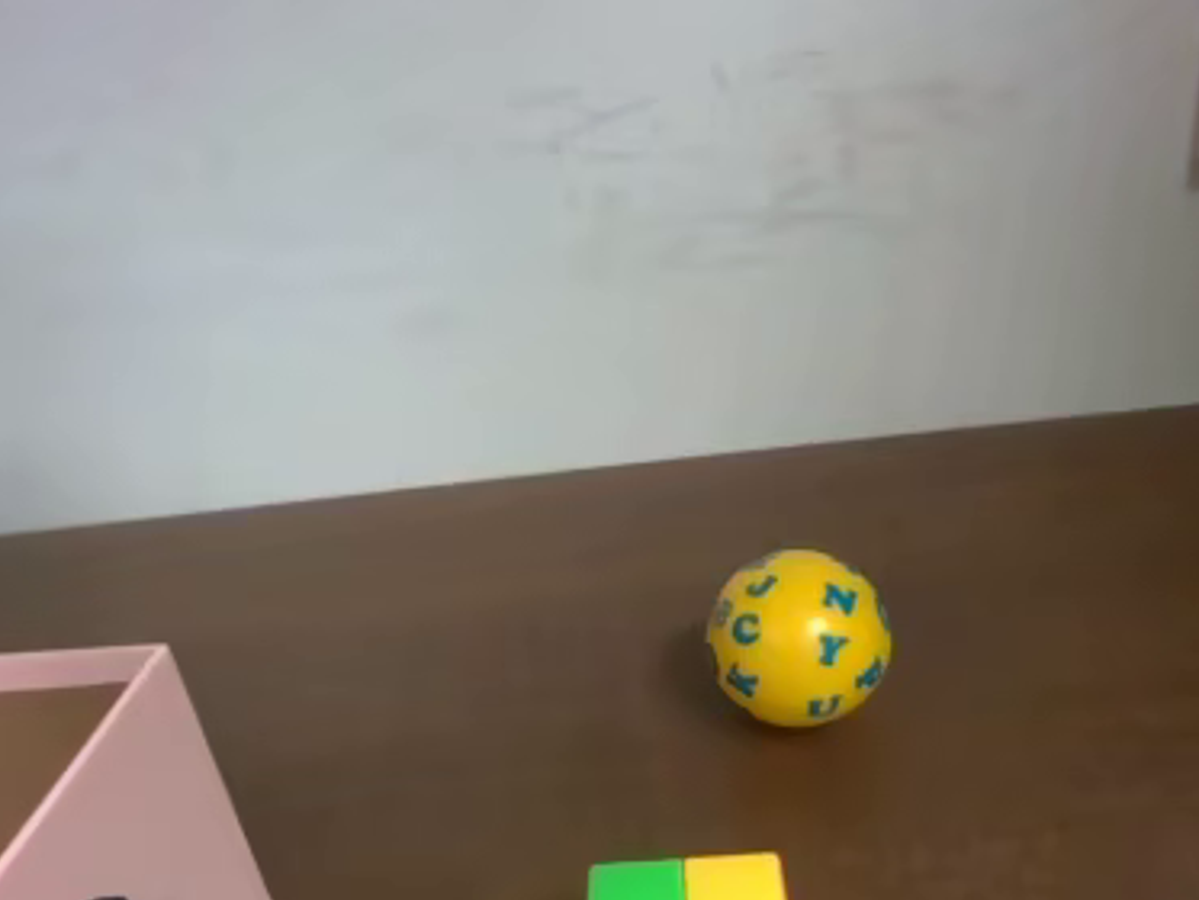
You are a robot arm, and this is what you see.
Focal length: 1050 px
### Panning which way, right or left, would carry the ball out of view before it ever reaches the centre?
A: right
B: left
B

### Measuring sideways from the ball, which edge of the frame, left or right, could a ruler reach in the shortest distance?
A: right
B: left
A

